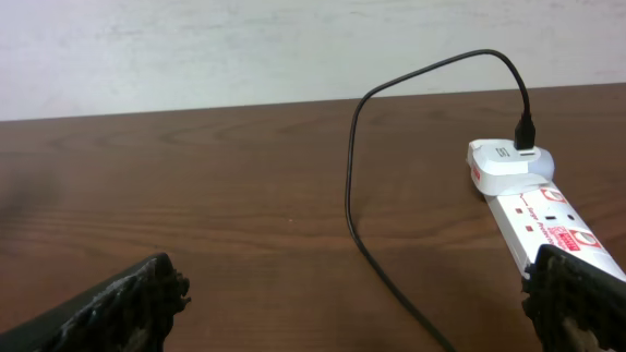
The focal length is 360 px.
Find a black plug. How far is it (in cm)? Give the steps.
Pixel: (525, 133)
Edges: (524, 149), (526, 113)
Size in pixels = sqrt((526 - 524)**2 + (149 - 113)**2) = 36 px
Real size ~ 3.3 cm
Depth = focal length * real size / size in pixels = 360 * 3.3 / 36 = 33.0 cm
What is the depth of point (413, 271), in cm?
29.1
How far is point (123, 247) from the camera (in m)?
0.35
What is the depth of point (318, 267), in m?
0.31
